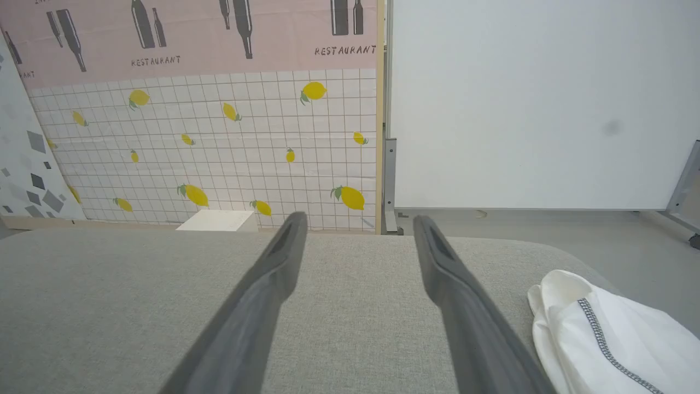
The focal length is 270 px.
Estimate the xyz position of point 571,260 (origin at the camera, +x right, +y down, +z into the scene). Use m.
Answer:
(0.331, 0.096, 0.397)

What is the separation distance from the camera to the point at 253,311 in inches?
2.65

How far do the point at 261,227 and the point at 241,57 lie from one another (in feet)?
1.95

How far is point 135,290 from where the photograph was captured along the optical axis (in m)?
0.33

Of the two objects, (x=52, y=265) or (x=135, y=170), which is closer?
(x=52, y=265)

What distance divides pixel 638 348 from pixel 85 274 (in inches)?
25.39

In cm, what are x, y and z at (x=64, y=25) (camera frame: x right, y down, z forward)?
(-90.1, -53.9, 78.9)

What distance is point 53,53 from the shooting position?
32.74 inches

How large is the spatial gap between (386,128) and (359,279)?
2.450 ft

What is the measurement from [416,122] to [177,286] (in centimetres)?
88.5

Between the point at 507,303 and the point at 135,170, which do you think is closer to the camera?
the point at 507,303

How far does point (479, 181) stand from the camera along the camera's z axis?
1.05 metres

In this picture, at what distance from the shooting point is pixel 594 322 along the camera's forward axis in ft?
0.75

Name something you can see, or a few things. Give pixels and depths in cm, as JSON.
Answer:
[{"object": "white board", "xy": [541, 104], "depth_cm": 91.5}]

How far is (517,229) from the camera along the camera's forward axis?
110.3 centimetres

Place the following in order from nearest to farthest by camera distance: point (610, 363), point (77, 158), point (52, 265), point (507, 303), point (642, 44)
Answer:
point (610, 363) < point (507, 303) < point (52, 265) < point (642, 44) < point (77, 158)

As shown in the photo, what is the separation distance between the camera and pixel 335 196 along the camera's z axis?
95.2cm

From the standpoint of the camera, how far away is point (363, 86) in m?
0.80
